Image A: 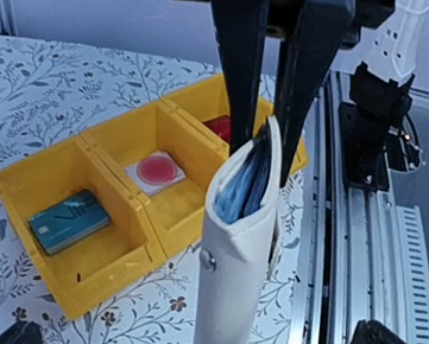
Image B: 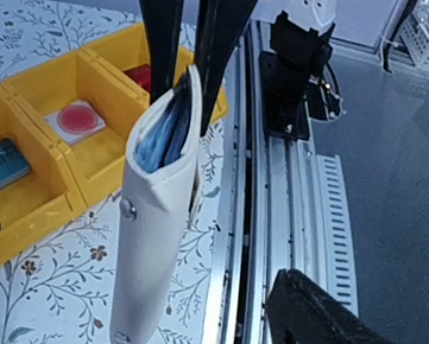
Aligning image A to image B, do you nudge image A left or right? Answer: left
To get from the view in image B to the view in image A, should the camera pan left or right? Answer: left
